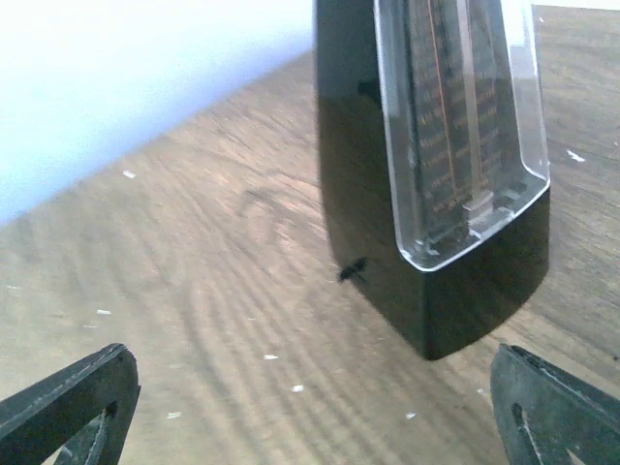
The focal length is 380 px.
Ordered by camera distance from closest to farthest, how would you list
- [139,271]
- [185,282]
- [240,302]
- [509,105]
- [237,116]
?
1. [509,105]
2. [240,302]
3. [185,282]
4. [139,271]
5. [237,116]

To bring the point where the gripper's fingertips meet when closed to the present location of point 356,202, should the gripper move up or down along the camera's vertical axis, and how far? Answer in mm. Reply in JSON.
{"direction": "up", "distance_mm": 48}

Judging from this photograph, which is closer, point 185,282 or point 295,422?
point 295,422

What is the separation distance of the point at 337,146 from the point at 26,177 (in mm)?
470

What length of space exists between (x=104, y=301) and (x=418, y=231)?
0.823 ft

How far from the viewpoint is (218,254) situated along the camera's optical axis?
0.295 meters

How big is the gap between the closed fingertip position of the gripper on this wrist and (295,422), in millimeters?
116

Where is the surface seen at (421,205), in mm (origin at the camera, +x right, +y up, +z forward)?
(46, 11, 152)

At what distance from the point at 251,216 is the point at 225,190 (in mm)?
53

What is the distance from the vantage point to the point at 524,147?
168mm

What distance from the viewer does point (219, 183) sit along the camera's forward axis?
0.362 meters

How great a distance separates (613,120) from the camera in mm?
281

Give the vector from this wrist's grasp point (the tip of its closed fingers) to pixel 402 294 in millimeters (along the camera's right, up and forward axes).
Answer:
(44, 4, 87)

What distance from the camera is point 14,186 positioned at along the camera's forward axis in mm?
464

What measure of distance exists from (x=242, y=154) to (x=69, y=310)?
208mm

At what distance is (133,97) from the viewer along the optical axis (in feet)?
1.610

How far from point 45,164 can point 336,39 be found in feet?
1.571

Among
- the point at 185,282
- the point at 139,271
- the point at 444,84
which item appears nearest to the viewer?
the point at 444,84

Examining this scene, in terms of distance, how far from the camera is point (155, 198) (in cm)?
37.5

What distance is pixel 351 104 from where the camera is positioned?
14.5cm

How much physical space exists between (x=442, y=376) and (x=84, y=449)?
16.1 centimetres

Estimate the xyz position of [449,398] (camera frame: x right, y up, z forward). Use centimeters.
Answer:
(6.9, -8.0, 18.2)

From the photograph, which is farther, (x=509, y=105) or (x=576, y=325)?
(x=576, y=325)

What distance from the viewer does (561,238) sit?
0.225m

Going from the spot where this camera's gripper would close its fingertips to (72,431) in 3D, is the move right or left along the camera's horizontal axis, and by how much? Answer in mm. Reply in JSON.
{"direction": "left", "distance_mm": 46}

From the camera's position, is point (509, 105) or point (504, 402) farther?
point (509, 105)

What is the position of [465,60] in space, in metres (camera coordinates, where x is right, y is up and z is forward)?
(0.055, 0.060, 0.131)
